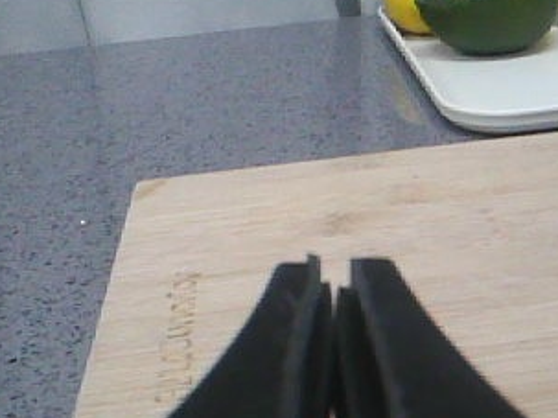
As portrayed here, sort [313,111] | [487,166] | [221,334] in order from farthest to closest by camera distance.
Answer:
[313,111]
[487,166]
[221,334]

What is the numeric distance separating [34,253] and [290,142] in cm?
14.1

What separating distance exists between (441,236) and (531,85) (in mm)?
205

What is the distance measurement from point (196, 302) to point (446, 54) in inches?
12.56

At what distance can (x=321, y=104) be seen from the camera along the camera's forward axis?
507mm

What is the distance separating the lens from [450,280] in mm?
287

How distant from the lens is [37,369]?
0.30m

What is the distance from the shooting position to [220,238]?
331 mm

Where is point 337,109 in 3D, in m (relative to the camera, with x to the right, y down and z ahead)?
(0.032, -0.055, 0.494)

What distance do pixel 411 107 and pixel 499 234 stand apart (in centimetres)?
18.5

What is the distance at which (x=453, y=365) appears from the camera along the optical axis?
90 mm

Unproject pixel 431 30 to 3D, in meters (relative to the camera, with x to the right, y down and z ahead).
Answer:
(0.093, -0.109, 0.539)

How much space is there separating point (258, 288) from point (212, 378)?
206mm

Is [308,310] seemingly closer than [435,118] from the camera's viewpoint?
Yes

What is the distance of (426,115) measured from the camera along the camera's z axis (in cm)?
47.0

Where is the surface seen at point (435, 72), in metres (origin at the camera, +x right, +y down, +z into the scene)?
(0.093, -0.080, 0.526)

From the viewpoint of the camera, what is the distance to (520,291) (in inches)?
10.92

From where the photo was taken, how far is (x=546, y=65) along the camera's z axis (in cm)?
51.6

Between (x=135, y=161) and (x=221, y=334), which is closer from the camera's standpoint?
(x=221, y=334)

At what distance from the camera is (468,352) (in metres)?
0.25

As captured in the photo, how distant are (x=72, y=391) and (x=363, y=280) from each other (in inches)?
7.75

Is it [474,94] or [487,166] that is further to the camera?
[474,94]

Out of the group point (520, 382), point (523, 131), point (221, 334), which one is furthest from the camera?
point (523, 131)
